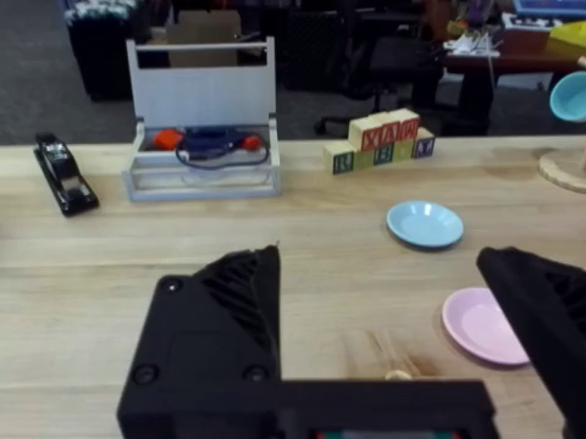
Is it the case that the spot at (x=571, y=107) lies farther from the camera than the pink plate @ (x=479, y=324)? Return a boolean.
true
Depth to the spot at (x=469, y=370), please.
34.3 cm
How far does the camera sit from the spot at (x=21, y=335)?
36.5 cm
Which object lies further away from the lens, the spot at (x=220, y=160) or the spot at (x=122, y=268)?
the spot at (x=220, y=160)
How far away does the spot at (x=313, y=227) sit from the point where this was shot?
49.0 cm
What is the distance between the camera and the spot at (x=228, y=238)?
47.3 cm
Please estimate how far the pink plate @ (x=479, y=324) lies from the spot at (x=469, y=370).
4.6 cm
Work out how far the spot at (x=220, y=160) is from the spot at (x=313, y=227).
14.2 cm
